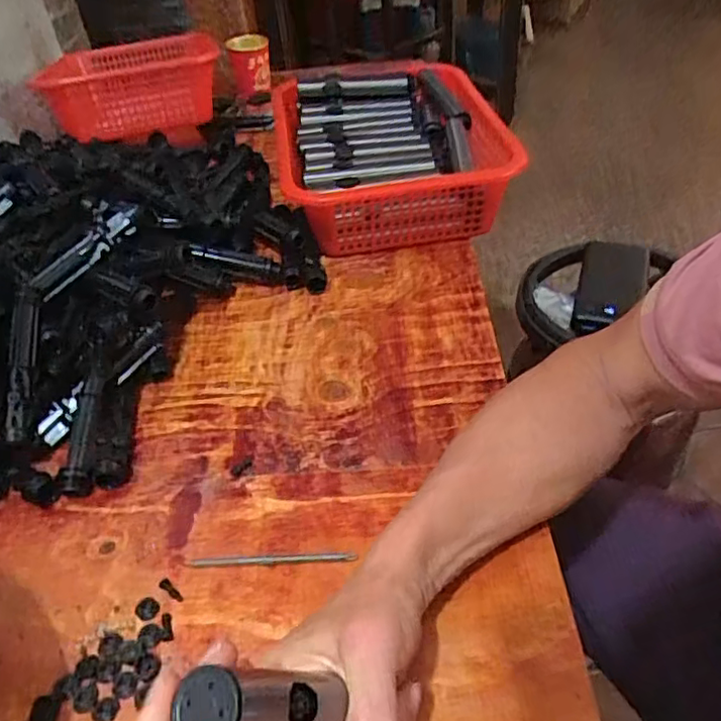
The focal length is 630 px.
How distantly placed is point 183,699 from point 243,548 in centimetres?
22.2

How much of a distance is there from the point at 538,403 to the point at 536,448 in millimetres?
39

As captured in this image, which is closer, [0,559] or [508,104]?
[0,559]

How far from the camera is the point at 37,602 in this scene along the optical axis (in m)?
0.415

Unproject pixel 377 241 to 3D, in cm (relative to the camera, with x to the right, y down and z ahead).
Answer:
(1.8, -12.6, 66.6)

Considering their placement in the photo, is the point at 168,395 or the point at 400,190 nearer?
the point at 168,395

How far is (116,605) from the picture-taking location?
408mm

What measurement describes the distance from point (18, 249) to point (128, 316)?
0.156 meters

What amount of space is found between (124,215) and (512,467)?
0.418 metres

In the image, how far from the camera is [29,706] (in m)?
0.364

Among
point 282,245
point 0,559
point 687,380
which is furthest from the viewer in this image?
point 282,245

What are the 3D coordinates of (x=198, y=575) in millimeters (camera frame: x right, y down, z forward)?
(-109, 144, 420)

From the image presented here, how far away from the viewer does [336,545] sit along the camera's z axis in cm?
42.8

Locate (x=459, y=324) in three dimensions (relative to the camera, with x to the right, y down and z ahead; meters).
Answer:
(0.093, -0.033, 0.583)

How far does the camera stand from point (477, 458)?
39.7cm

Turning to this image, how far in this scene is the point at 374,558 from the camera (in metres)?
0.346

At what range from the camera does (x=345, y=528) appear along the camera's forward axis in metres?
0.439

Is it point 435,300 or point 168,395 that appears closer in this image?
point 168,395

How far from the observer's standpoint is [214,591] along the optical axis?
41.1 centimetres

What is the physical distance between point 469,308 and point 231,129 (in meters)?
0.499

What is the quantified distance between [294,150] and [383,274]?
0.192 metres

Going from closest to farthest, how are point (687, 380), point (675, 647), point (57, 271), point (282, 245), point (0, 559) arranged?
1. point (687, 380)
2. point (0, 559)
3. point (675, 647)
4. point (57, 271)
5. point (282, 245)

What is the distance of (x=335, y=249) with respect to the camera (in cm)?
67.5
